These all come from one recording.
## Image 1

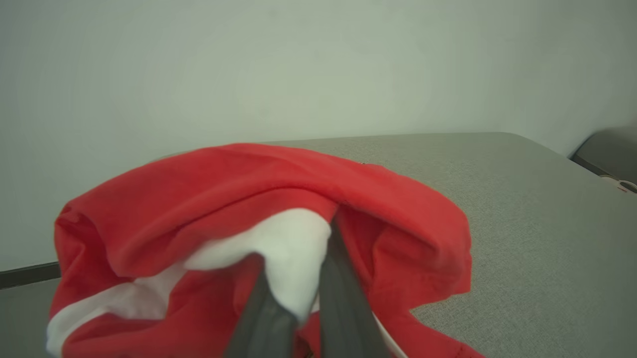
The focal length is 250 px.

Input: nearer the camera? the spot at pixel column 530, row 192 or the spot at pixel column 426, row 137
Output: the spot at pixel column 530, row 192
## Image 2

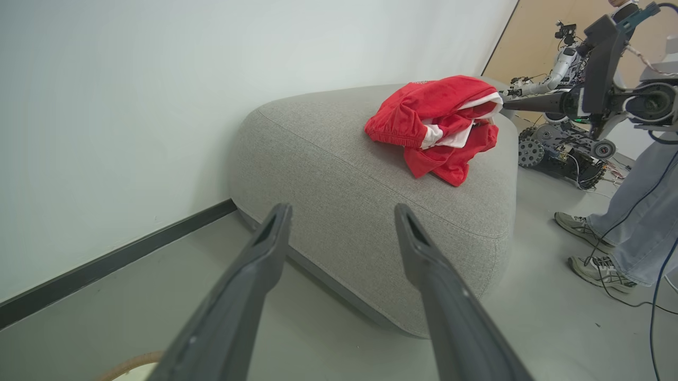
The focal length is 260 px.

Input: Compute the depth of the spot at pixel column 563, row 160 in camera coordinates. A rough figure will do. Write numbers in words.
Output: sixty-three inches
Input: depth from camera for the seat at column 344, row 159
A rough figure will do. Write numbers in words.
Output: seventeen inches
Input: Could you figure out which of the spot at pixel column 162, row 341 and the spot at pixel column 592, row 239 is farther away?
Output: the spot at pixel column 592, row 239
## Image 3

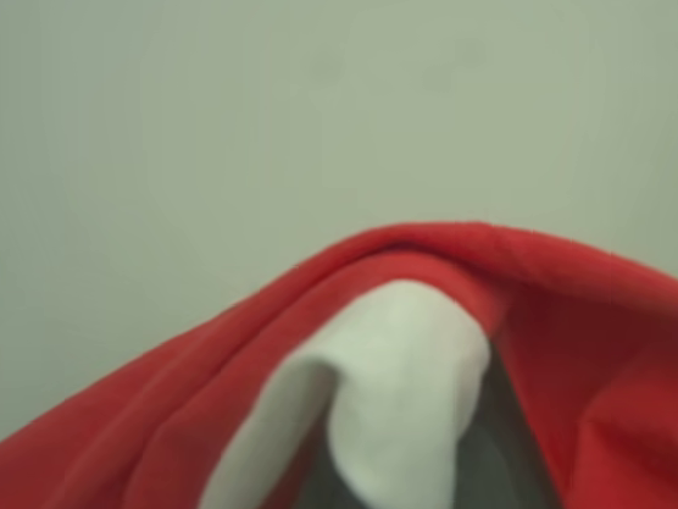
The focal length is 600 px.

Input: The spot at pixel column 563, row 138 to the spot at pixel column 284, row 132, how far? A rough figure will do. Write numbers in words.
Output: thirteen inches
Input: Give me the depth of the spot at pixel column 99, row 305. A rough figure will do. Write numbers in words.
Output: twenty-six inches
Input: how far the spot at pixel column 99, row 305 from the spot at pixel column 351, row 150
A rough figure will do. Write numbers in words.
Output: twelve inches
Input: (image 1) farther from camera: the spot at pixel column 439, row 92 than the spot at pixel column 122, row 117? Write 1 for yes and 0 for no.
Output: 1
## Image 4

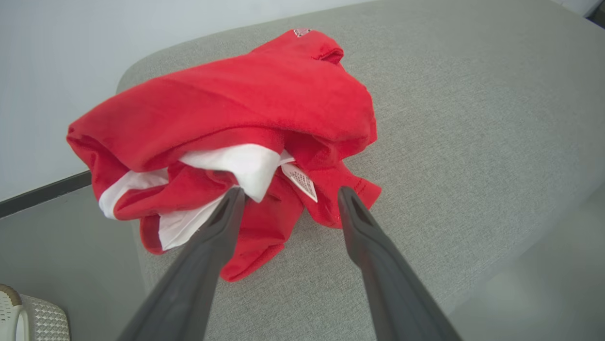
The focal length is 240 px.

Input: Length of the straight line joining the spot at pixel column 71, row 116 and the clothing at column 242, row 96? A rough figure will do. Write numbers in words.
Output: twenty-one inches
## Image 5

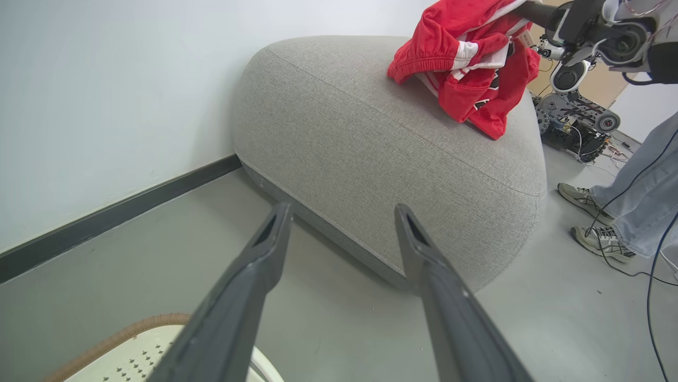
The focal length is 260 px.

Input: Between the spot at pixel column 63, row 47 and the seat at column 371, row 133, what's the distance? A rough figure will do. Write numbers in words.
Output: fifteen inches
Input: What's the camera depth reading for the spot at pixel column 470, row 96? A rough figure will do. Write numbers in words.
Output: thirteen inches
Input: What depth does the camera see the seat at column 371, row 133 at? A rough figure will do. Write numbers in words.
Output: fourteen inches
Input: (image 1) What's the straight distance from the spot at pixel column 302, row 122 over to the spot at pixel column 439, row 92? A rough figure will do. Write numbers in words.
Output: eleven inches
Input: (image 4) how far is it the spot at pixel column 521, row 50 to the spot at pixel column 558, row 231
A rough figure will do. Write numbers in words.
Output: twelve inches
